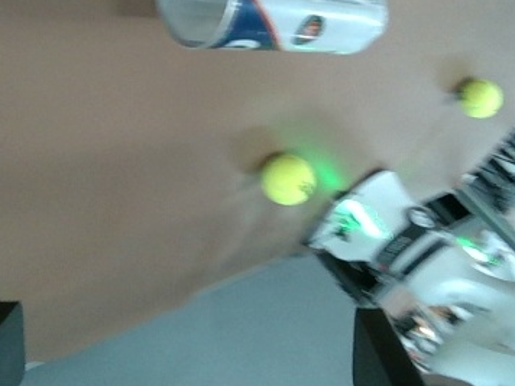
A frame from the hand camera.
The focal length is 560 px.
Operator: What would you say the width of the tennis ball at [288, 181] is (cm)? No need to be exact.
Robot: Just about 7 cm.
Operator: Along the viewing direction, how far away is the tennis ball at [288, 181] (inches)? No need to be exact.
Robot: I'd estimate 28 in.
